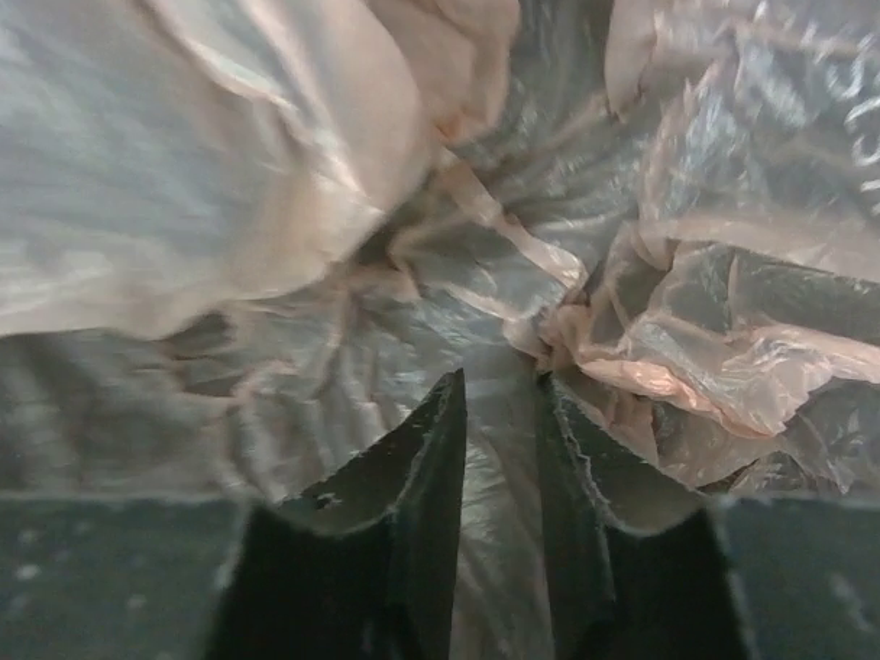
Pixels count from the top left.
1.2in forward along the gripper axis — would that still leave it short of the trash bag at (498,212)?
No
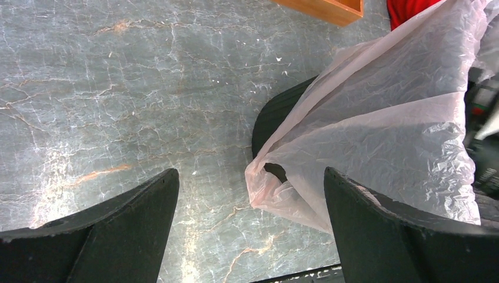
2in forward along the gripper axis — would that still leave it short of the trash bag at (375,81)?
Yes
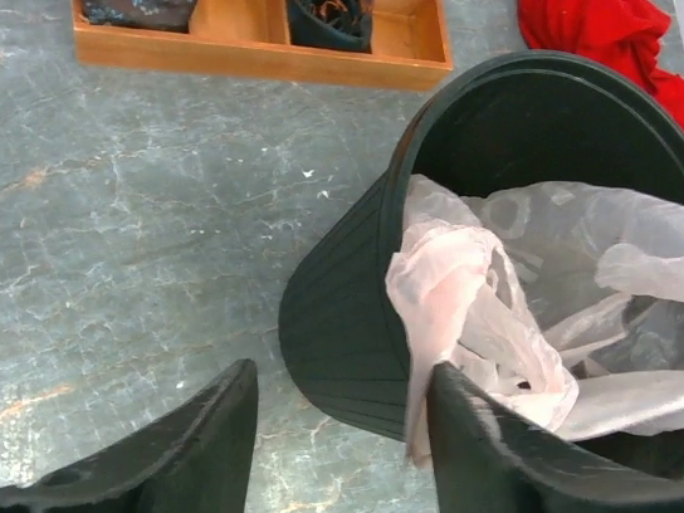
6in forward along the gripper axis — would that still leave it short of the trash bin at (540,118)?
Yes
